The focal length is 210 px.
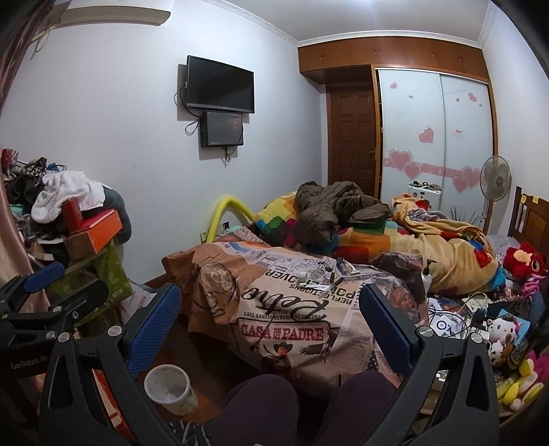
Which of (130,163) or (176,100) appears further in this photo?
(176,100)

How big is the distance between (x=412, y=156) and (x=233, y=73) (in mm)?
2011

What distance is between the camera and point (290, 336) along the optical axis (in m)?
0.536

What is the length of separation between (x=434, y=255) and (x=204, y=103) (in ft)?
5.463

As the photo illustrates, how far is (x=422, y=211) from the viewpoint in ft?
2.968

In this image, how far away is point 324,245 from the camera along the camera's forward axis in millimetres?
875

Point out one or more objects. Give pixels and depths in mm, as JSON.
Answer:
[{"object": "pump bottle", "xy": [427, 271], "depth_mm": 589}, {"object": "white waste bin", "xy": [170, 384], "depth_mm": 642}]

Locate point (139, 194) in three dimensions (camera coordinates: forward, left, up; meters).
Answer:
(1.192, 0.834, 0.211)

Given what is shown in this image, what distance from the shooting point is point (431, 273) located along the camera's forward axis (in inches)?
24.05

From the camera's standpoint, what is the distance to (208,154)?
1.561 m

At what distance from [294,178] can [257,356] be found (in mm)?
2333

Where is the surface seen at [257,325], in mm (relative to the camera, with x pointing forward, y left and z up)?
(583, 30, -293)

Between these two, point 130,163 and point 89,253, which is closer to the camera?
point 89,253

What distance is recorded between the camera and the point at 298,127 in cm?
249.3

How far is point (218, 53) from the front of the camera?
52.25 inches

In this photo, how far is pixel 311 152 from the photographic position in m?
2.866

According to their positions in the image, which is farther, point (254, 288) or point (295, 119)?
point (295, 119)

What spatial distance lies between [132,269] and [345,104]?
3.335m
